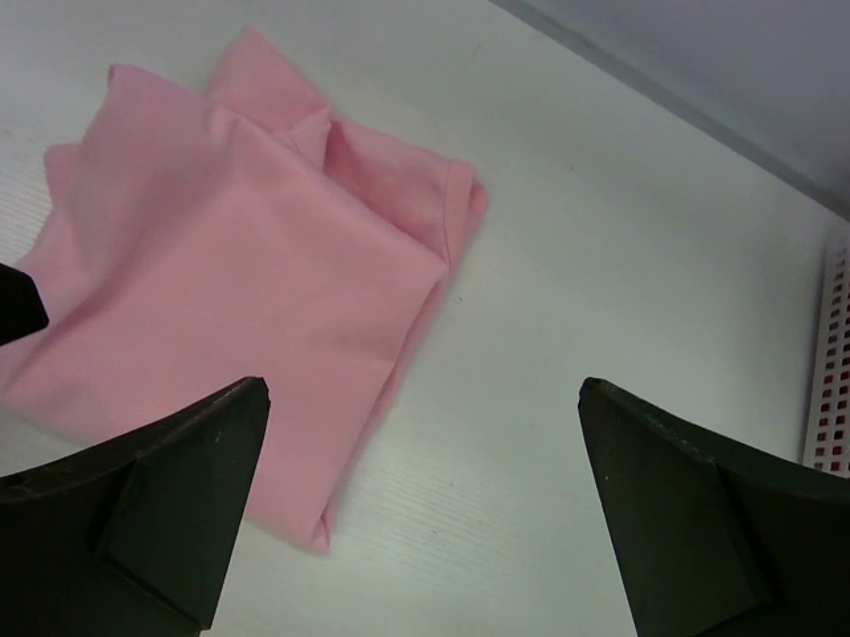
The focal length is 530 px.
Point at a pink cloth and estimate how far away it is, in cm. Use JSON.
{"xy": [234, 232], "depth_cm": 23.4}
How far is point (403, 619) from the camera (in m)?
0.260
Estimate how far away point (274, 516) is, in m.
0.235
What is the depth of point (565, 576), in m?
0.291
